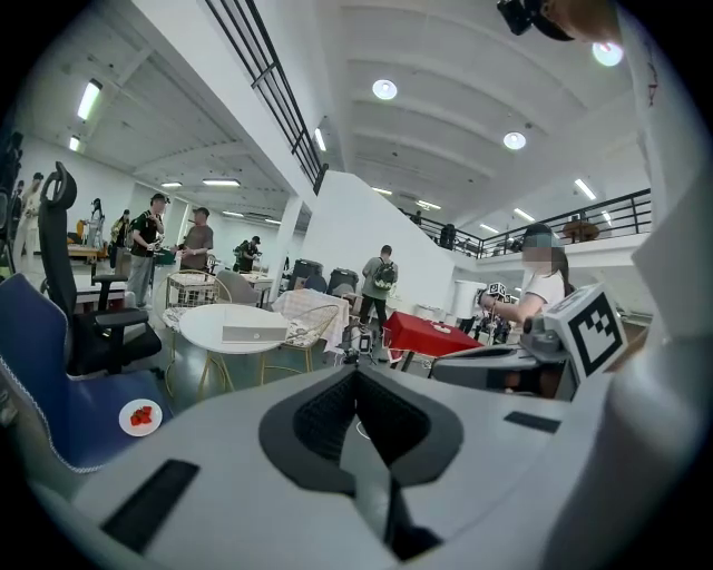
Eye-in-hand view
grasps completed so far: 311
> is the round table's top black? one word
No
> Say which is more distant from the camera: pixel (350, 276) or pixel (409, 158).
Pixel (409, 158).
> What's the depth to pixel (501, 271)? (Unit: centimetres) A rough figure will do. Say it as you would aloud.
Four hundred forty-two centimetres.
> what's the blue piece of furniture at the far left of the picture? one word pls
Chair
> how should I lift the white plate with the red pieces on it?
Grip it by the rim and keep it level so the red pieces don't slide off.
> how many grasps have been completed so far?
311 grasps have been completed so far.
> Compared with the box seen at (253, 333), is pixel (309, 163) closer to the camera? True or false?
False.
